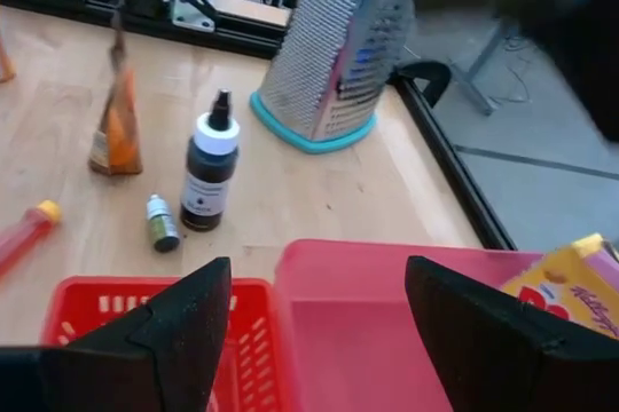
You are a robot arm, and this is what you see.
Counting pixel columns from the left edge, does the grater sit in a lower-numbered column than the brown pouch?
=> no
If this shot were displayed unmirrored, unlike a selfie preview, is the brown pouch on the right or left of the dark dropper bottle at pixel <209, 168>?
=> left
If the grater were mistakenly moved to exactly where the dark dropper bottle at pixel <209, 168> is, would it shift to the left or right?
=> left
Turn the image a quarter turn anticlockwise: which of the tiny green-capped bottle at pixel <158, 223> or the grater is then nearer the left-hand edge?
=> the grater
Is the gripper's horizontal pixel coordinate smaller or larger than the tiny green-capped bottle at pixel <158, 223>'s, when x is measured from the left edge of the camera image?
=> larger
